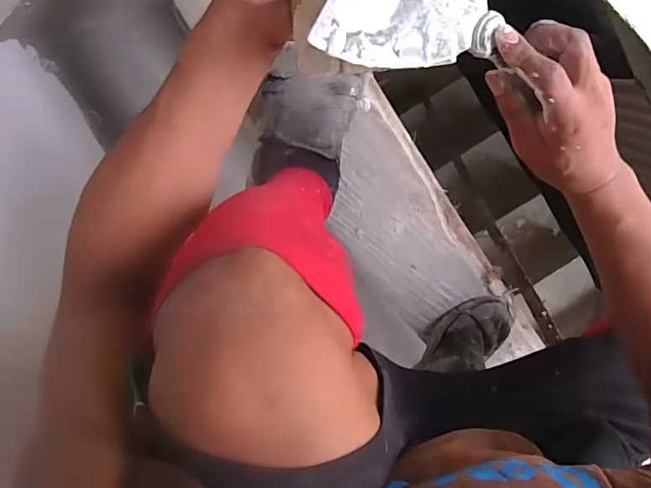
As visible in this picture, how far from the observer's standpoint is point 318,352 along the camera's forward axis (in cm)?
22.9

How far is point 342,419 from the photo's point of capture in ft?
0.709

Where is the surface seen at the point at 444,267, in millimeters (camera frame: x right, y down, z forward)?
(167, 35, 726)

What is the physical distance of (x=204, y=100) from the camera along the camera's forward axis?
1.129ft

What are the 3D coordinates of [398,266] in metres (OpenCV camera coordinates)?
(0.100, 0.031, 0.723)

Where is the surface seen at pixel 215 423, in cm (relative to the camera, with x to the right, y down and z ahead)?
(-4.8, 7.4, 20.1)

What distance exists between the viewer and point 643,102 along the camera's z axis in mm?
1614

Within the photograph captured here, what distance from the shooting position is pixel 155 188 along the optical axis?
1.104 ft

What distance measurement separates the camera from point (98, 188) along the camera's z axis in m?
0.346

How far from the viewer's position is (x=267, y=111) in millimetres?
573

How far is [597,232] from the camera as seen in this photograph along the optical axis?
1.235 feet

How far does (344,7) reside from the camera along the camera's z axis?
0.277 m
